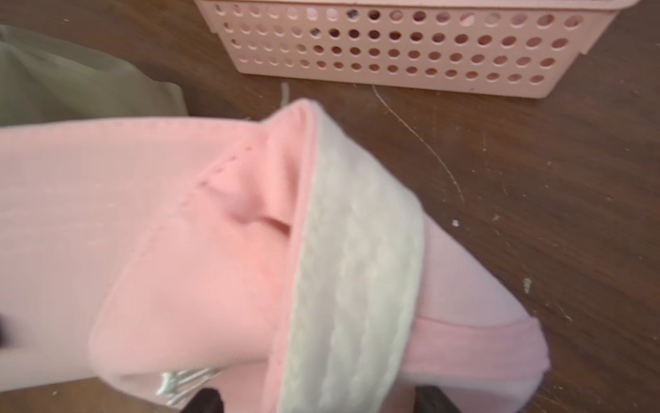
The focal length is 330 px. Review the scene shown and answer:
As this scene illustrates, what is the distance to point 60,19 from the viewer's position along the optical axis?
39.4 cm

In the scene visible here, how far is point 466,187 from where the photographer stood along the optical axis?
25.9 centimetres

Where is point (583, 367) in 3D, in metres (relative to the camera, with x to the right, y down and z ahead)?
(0.154, 0.092, 0.208)

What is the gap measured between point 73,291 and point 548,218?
0.28 m

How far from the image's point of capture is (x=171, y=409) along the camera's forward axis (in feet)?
0.70

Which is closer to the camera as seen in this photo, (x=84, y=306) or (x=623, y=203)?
(x=84, y=306)

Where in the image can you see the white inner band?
(352, 280)

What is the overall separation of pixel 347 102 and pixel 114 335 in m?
0.25

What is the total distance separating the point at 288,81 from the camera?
1.031 feet

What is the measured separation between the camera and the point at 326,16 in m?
0.24

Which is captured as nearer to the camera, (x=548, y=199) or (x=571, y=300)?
(x=571, y=300)

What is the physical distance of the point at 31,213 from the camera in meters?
0.08

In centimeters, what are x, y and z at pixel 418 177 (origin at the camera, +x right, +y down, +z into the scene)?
(6.9, -2.1, 26.5)

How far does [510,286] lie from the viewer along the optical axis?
22.9 cm

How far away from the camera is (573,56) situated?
23.4 centimetres

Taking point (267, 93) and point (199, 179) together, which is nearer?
point (199, 179)

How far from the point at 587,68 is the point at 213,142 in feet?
1.08

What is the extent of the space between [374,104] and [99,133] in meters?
0.24
